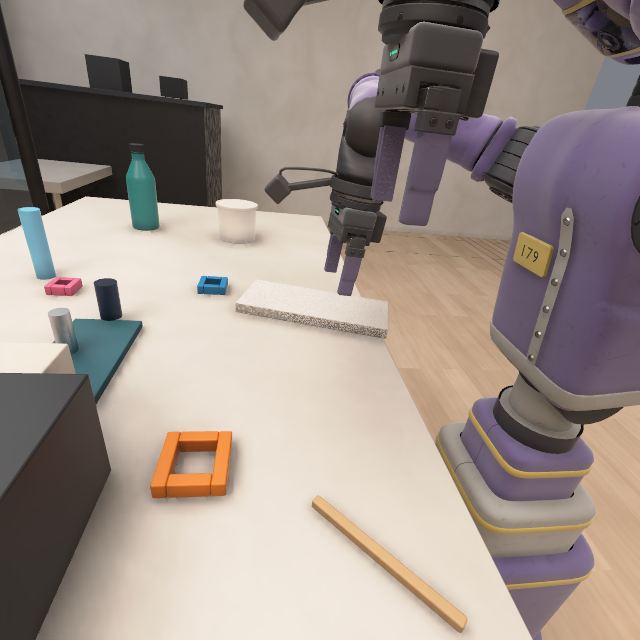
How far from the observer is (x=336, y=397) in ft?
1.63

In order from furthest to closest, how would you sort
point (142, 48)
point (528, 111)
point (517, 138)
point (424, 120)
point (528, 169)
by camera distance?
point (528, 111) > point (142, 48) > point (517, 138) > point (528, 169) > point (424, 120)

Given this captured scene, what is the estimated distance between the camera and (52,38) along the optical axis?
3.25 m

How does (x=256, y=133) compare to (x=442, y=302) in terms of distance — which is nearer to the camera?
(x=442, y=302)

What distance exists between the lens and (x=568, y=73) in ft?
12.69

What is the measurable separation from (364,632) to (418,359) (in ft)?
5.95

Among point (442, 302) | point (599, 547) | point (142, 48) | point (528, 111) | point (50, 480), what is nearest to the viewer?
point (50, 480)

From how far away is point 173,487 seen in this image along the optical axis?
33.8 centimetres

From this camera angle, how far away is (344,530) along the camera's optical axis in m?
0.33

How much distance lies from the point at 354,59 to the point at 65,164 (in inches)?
109.30

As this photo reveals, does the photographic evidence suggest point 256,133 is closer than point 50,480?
No

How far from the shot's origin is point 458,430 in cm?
68.0

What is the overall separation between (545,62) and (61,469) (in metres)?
5.15

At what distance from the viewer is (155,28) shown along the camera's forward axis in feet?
10.82

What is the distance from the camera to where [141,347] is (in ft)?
1.80

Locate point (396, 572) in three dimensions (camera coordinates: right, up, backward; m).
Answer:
(0.063, -0.208, -0.301)

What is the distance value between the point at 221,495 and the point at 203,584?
0.248 feet

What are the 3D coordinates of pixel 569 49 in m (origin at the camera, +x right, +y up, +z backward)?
(2.565, 2.781, -3.761)

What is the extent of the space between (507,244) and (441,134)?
4.96 meters

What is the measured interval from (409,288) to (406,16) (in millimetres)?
2789

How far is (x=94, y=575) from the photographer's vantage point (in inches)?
11.15

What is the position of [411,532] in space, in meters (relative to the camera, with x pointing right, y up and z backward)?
(0.085, -0.199, -0.342)

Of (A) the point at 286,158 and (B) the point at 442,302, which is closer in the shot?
(B) the point at 442,302
